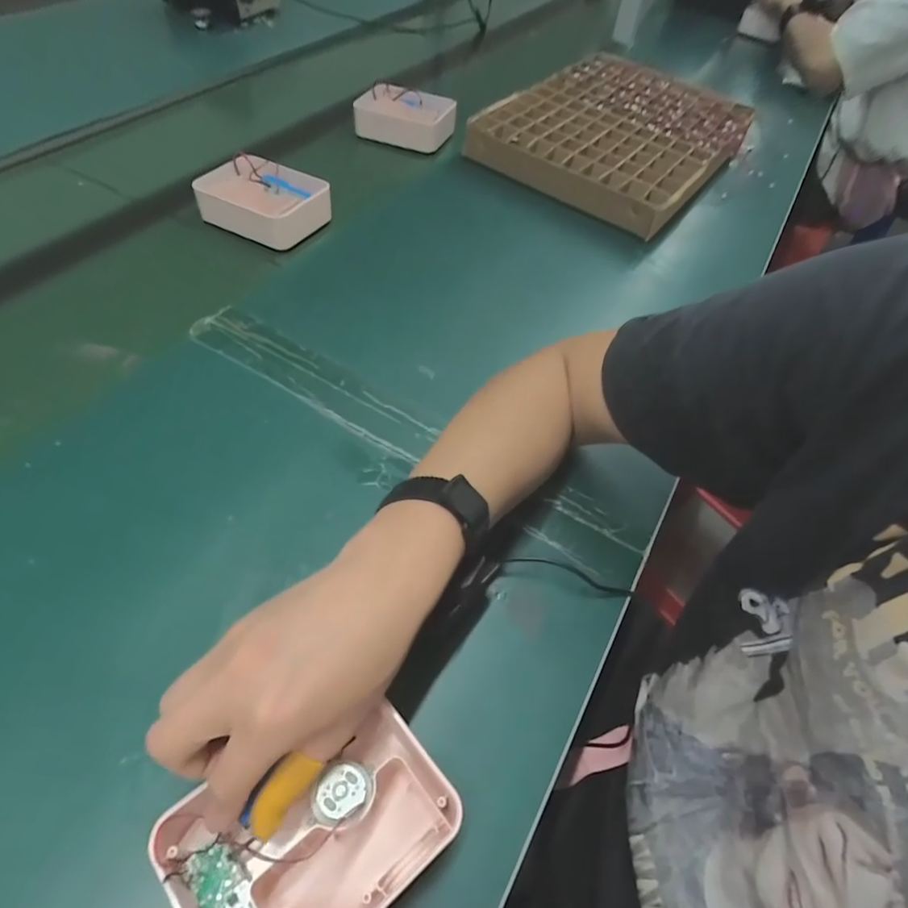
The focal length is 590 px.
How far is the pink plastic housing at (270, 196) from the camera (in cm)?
66.8
